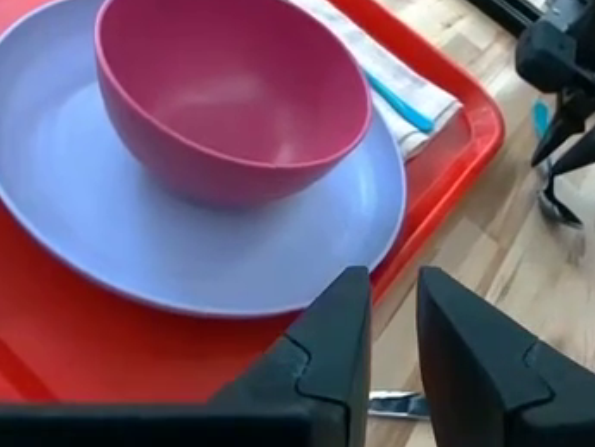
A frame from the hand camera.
depth of the surface at x=49, y=45
In centimetres, please. A rough figure will do. Answer in JSON. -> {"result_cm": 34}
Guess how far the surface at x=545, y=280 is from the lens. In centimetres, please. A rough figure will do. Answer in JSON. -> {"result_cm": 42}
Checking: how far is the surface at x=454, y=302 from my camera right now? In centimetres, please. A rough figure will do. Answer in JSON. -> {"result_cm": 9}
What is the distance between the camera and the surface at x=354, y=4? In centimetres, please. A rough figure will do. Answer in JSON. -> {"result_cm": 54}
